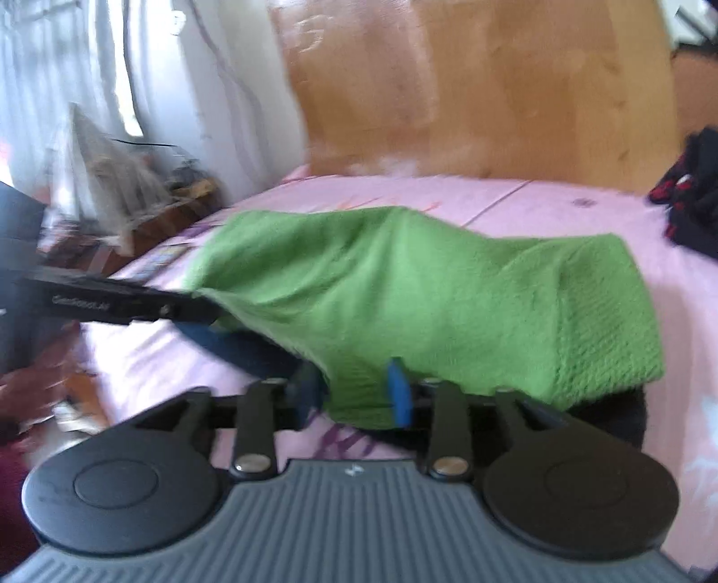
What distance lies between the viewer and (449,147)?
1.772 ft

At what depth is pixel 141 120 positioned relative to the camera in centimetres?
90.5

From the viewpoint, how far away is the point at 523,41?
34.7cm

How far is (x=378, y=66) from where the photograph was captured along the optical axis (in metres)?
0.531

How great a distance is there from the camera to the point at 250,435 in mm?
66

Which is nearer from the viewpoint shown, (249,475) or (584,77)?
(249,475)

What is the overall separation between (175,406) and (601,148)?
22.03 inches

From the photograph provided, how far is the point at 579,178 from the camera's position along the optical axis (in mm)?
407

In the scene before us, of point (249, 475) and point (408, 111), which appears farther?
point (408, 111)

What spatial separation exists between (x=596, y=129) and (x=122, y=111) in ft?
4.299

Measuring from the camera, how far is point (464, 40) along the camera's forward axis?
0.404 meters

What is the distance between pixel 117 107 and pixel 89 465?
126.3 cm

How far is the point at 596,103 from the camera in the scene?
0.327m

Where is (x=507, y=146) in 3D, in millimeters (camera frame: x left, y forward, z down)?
(-264, 469, -233)

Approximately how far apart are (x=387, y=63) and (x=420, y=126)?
0.138 meters

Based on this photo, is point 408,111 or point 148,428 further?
point 408,111

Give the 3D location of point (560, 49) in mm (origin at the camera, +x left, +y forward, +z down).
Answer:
(-311, 317, -347)
